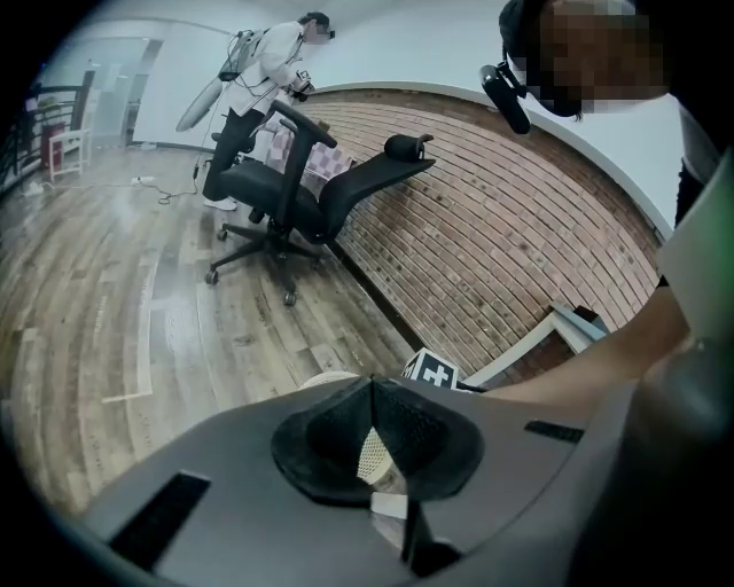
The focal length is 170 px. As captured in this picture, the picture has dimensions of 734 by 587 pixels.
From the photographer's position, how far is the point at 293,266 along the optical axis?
3.412 feet

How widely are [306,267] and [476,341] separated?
1.104 metres

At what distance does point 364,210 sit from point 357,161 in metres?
0.462

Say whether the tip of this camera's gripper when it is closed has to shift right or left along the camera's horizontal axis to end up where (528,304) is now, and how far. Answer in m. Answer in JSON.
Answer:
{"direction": "right", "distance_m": 0.738}

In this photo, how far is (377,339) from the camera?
0.964 metres

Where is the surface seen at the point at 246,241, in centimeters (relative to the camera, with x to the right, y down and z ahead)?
(-78.5, -31.7, 95.9)

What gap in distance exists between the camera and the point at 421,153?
768 millimetres

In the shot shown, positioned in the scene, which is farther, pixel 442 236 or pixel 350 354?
pixel 442 236

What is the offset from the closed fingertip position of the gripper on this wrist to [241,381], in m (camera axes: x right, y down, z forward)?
(-0.429, 0.248, 0.352)

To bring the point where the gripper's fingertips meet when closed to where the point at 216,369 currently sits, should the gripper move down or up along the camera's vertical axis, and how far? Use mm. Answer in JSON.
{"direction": "down", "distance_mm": 209}

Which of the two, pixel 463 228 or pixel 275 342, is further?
pixel 463 228

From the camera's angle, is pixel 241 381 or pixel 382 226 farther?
pixel 382 226

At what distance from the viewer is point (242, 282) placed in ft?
2.438

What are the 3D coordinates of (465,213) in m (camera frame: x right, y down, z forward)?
(0.504, -0.402, 0.797)

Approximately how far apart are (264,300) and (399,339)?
0.801 meters

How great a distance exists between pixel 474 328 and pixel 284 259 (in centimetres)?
102.6

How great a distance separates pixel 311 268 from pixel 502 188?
1.199 metres

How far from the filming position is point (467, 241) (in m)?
0.809

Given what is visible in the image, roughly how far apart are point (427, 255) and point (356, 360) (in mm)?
686

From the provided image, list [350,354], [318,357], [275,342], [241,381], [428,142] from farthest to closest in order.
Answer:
[428,142], [350,354], [318,357], [275,342], [241,381]

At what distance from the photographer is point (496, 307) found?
0.744 metres

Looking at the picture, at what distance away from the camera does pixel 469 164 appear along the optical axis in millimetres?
736

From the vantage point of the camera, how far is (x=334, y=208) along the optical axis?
2.455 feet

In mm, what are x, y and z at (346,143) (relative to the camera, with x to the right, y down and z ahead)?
(-193, -1319, 1281)

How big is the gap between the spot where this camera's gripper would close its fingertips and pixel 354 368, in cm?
70.8

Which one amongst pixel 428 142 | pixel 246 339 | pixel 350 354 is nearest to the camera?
pixel 246 339

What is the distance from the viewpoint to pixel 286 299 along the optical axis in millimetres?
779
